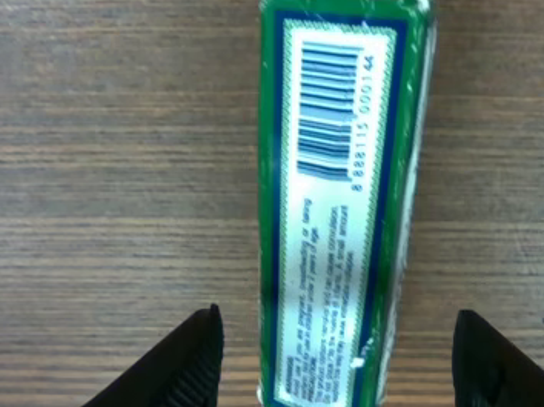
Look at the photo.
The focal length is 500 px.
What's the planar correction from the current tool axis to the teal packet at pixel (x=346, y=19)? right 0.1 in, then up 2.3 in
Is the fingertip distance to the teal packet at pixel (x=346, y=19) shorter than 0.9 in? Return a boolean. false
